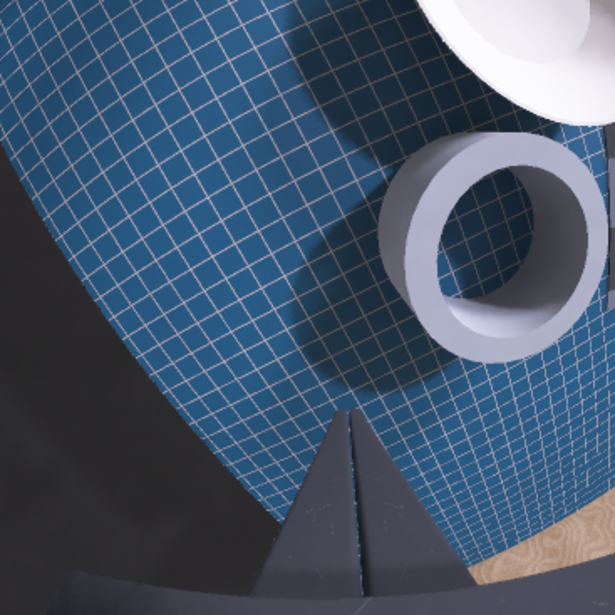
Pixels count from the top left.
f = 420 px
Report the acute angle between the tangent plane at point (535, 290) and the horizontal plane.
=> 90°
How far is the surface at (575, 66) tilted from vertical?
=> 52°
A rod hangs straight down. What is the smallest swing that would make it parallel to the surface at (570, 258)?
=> 0°
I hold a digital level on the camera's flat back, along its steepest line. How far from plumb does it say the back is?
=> 67°
